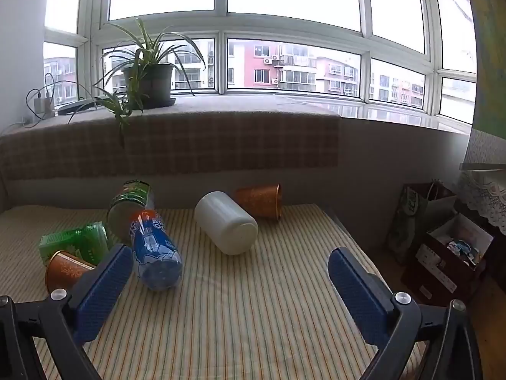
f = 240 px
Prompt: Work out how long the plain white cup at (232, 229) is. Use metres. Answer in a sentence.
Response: It's 0.116 metres long.

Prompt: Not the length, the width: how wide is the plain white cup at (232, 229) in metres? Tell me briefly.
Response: Roughly 0.068 metres.

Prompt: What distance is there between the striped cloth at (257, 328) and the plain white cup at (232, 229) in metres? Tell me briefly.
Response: Around 0.147 metres.

